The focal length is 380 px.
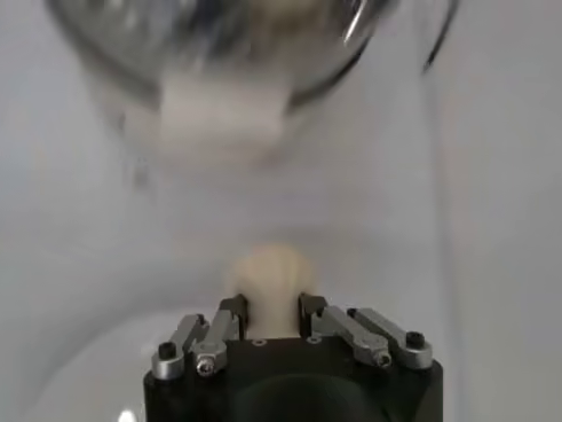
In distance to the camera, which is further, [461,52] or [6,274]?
[461,52]

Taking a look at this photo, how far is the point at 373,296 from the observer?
1.574ft

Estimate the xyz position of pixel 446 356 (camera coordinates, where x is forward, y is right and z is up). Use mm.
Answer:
(485, 208, -182)

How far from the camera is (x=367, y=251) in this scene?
493mm

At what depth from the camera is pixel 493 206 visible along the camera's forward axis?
1.866 ft

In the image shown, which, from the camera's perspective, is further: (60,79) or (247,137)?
(60,79)

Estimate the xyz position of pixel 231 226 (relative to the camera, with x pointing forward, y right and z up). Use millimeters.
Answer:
(448, -59, -18)

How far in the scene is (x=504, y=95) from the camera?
0.63 meters

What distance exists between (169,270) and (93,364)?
12.0cm

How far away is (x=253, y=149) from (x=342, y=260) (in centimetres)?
24.7

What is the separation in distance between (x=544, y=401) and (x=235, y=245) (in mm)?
457

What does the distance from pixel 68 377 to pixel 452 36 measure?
0.71 metres

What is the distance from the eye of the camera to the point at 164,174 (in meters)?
0.44

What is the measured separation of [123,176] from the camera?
0.42 m

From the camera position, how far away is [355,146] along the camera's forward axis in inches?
20.72

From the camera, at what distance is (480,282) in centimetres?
53.0
